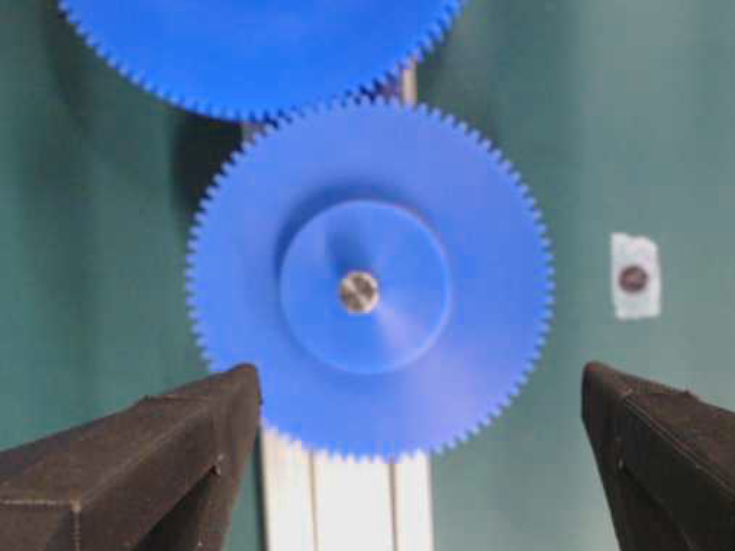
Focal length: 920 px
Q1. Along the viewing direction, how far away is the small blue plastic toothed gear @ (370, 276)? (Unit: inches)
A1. Approximately 11.0 inches.

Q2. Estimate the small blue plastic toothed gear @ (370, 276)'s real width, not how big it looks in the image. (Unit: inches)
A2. Maybe 4.8 inches.

